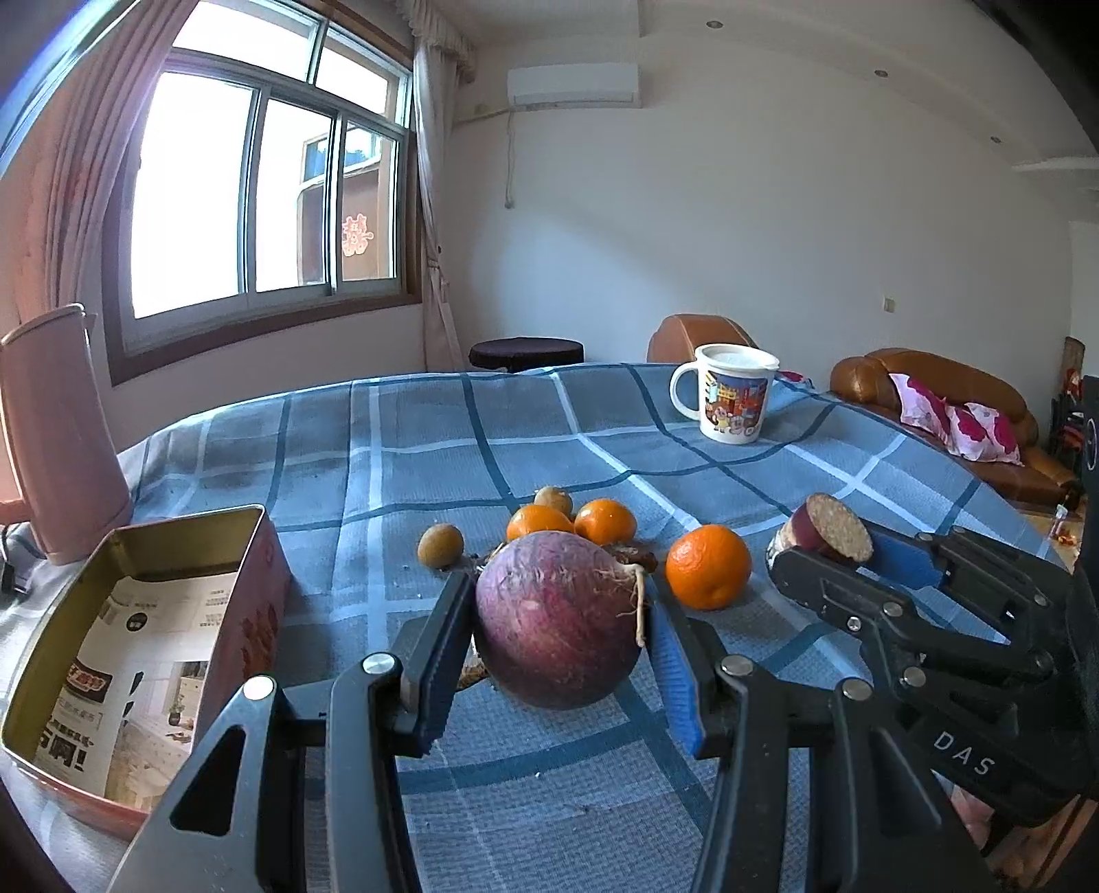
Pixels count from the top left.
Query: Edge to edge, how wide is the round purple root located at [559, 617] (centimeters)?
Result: 4.2 centimeters
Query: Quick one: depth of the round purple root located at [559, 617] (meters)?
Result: 0.092 meters
